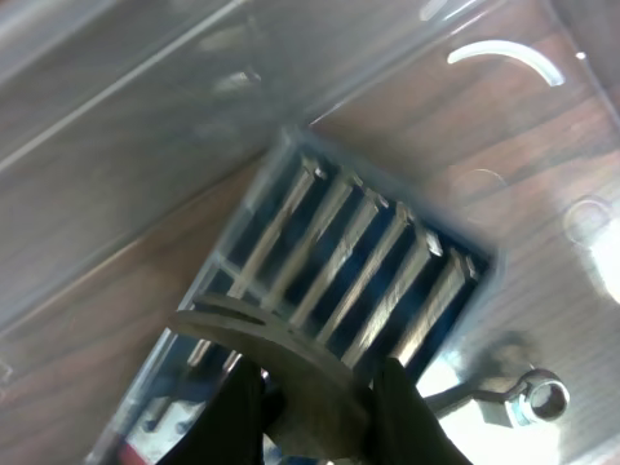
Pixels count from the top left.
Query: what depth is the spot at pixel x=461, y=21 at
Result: 133 millimetres.
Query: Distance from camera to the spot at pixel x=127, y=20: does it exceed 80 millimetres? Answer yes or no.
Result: Yes.
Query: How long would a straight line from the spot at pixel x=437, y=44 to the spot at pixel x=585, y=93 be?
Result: 53 millimetres.
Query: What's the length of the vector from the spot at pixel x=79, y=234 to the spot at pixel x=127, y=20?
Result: 72 millimetres.
